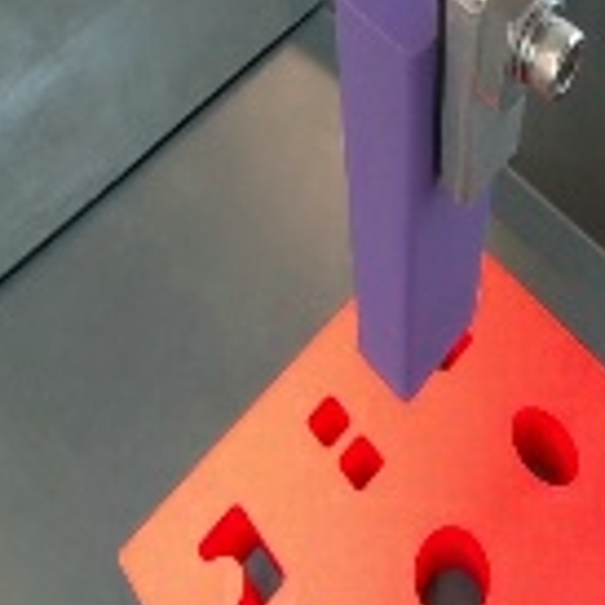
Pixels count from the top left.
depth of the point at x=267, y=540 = 35 cm.
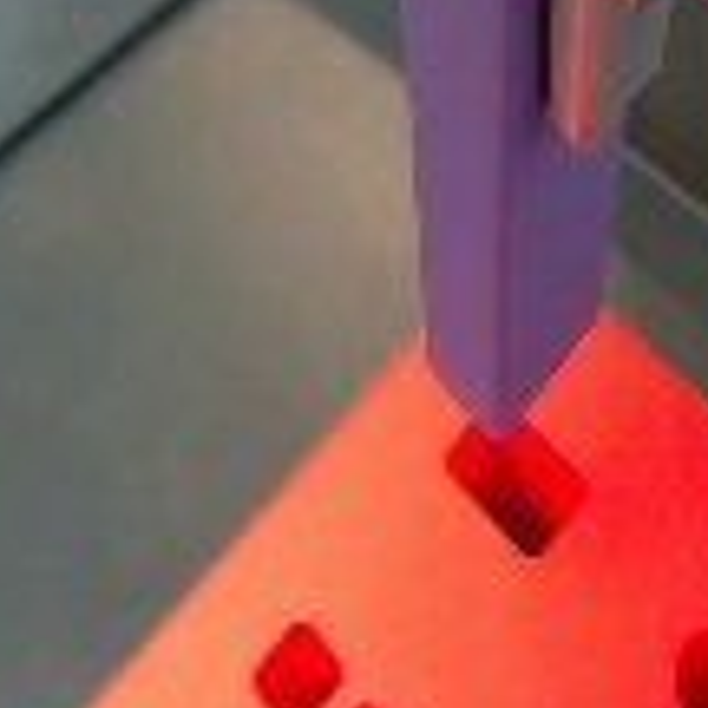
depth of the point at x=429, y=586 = 28 cm.
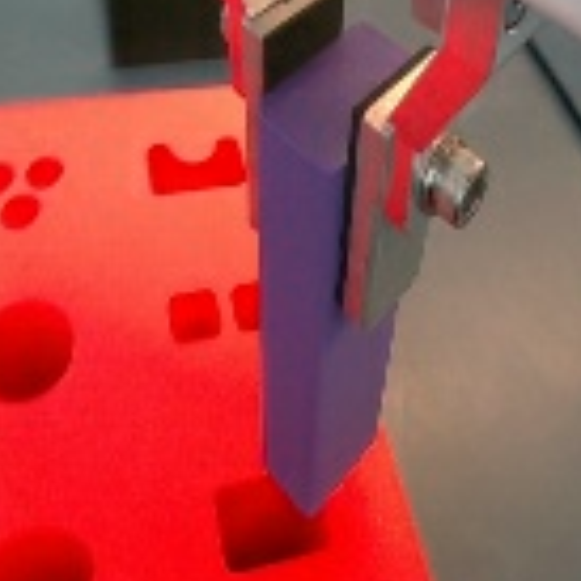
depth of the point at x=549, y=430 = 31 cm.
